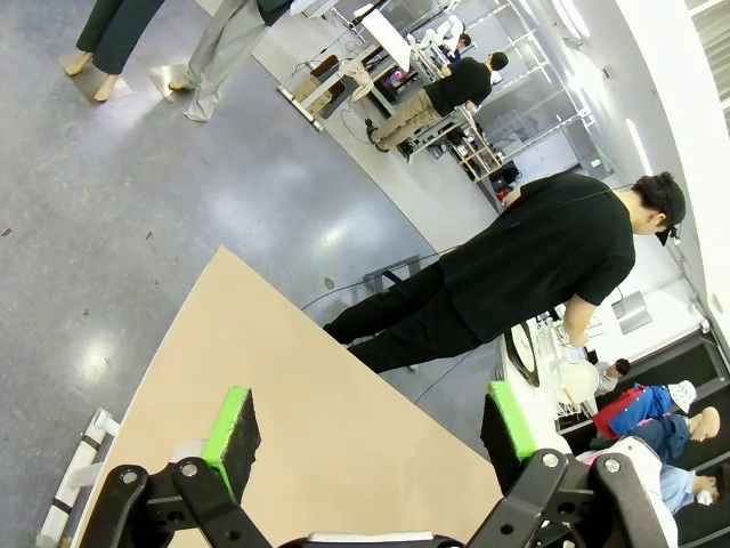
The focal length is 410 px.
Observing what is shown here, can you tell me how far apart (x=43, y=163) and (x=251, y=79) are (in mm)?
1774

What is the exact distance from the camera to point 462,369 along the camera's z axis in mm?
3200

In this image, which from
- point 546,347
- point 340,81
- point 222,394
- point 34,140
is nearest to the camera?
point 222,394

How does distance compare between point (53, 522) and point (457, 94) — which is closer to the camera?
point (53, 522)

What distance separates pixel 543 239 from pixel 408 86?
3804 mm

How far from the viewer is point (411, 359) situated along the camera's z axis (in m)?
1.342

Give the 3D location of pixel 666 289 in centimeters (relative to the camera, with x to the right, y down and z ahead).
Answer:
(405.8, 12.3, 451.0)

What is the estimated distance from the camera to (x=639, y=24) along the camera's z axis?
8.491 ft

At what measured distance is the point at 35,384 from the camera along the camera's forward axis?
91.5 cm

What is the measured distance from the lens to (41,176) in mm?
1154

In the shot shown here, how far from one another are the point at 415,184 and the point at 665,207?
3.386 metres

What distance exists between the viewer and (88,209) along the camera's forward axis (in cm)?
128.2

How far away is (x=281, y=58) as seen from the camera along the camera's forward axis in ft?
10.229

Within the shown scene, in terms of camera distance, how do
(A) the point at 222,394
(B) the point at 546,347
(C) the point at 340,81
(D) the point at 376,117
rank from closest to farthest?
(A) the point at 222,394, (B) the point at 546,347, (C) the point at 340,81, (D) the point at 376,117

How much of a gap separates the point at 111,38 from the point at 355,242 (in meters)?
1.919

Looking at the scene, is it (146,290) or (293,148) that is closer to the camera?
(146,290)

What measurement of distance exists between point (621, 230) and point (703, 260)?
404.2cm

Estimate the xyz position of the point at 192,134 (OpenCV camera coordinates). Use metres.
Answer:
(-0.881, -0.749, 1.909)

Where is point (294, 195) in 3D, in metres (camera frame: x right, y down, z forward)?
(-0.411, -0.501, 2.401)

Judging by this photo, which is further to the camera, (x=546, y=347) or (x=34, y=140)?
(x=546, y=347)

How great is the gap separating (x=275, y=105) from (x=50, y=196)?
1.863m

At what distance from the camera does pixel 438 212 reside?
4.381 m

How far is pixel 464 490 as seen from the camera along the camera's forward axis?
2.834 ft
